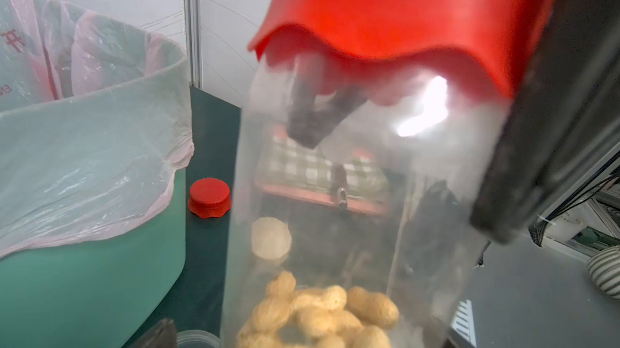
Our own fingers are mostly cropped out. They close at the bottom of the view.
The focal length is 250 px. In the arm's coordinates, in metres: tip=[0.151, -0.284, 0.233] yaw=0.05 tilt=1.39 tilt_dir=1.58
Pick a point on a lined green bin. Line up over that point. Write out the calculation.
Lined green bin: pixel (60, 288)
Going straight down, the gripper lands at: (300, 336)
Error right in the picture ≈ -0.145 m
Error up in the picture ≈ 0.051 m
Picture right, in the arm's axes = (cos(yaw), sin(yaw)) = (cos(0.05), sin(0.05)) = (0.999, 0.050)
Picture up, in the arm's axes = (-sin(yaw), cos(yaw)) = (-0.050, 0.999)
Move = error right × picture right + error up × picture up = -0.145 × (0.999, 0.050) + 0.051 × (-0.050, 0.999) = (-0.147, 0.044) m
Goal = tip + move = (0.151, -0.284) + (-0.147, 0.044) = (0.004, -0.240) m
Distance to move = √((-0.147)² + 0.044²) = 0.153 m
Lined up before moving (within 0.02 m)? 0.153 ≥ 0.02, so no
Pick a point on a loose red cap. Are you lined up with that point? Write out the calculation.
Loose red cap: pixel (209, 197)
Going straight down, the gripper lands at: (300, 336)
Error right in the picture ≈ -0.114 m
Error up in the picture ≈ 0.280 m
Picture right, in the arm's axes = (cos(yaw), sin(yaw)) = (cos(0.05), sin(0.05)) = (0.999, 0.050)
Picture up, in the arm's axes = (-sin(yaw), cos(yaw)) = (-0.050, 0.999)
Move = error right × picture right + error up × picture up = -0.114 × (0.999, 0.050) + 0.280 × (-0.050, 0.999) = (-0.128, 0.274) m
Goal = tip + move = (0.151, -0.284) + (-0.128, 0.274) = (0.023, -0.010) m
Distance to move = √((-0.128)² + 0.274²) = 0.302 m
Lined up (within 0.02 m)? 0.302 ≥ 0.02, so no
